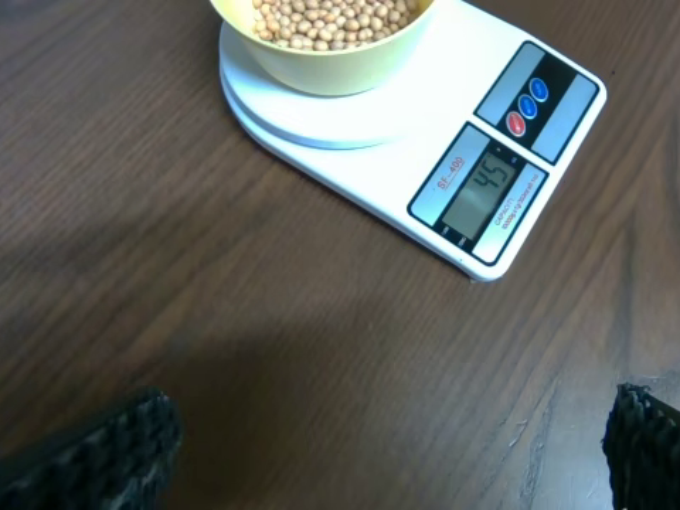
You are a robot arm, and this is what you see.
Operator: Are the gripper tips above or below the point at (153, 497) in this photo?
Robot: In the photo, the gripper tips are above the point at (153, 497).
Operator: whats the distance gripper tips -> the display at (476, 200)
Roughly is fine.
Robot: Distance is 171mm.
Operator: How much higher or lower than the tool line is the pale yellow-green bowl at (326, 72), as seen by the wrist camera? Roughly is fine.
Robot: Approximately 54mm up.
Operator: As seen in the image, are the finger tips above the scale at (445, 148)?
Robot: No.
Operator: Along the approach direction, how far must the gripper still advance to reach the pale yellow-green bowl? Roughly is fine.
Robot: I'd say 161mm.
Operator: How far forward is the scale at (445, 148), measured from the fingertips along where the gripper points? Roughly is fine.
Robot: Something like 184mm.
